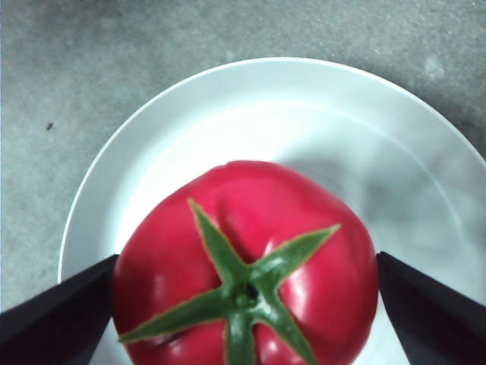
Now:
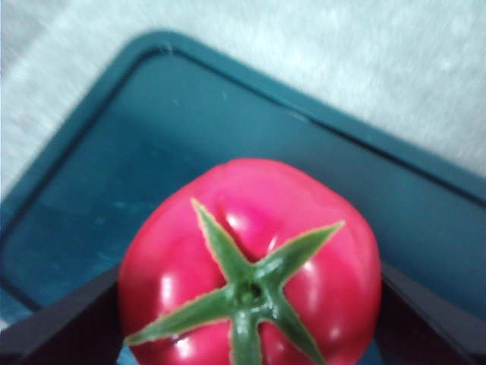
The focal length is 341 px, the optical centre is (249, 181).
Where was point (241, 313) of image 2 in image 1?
moved
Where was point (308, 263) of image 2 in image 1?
moved
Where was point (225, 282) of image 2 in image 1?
moved
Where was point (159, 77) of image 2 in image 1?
out of view
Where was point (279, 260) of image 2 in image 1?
moved
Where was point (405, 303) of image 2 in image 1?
on the gripper
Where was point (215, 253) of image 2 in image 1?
moved
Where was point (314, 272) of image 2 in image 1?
moved
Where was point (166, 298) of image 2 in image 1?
moved
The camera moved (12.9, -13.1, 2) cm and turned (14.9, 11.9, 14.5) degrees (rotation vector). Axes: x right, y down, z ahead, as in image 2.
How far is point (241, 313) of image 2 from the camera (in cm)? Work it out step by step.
In image 1: it moved, so can't triangulate
Depth by eye ≈ 8.7 cm
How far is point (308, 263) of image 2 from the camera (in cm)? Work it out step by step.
In image 1: it moved, so can't triangulate
Depth by eye ≈ 8.9 cm
